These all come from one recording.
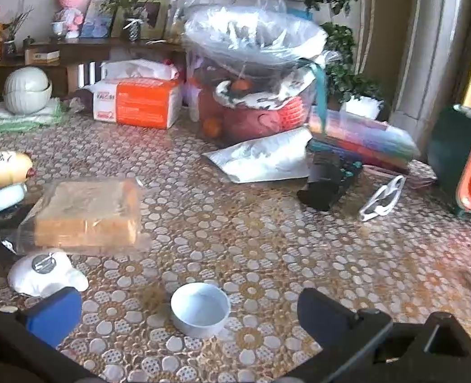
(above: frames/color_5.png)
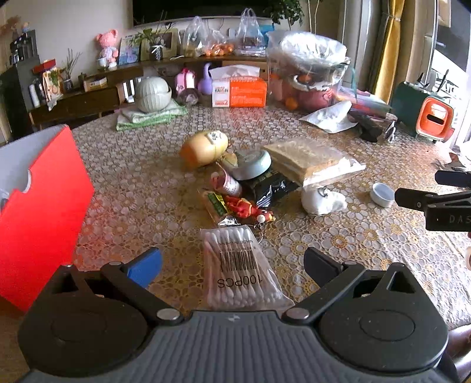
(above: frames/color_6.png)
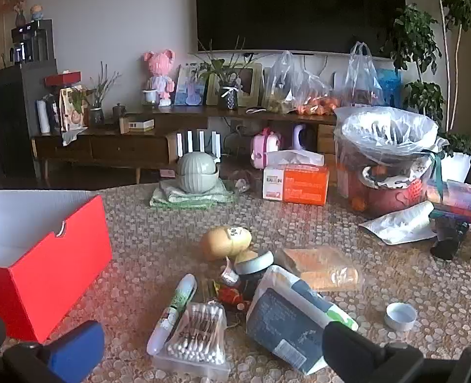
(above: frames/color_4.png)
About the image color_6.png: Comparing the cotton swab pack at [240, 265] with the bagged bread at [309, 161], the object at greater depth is the bagged bread.
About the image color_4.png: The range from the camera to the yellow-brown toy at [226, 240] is 512 millimeters.
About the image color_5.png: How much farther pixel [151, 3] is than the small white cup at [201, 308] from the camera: 1462 millimeters.
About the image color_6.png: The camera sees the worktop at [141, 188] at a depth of 280 millimeters.
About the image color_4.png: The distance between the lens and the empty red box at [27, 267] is 335 millimeters.
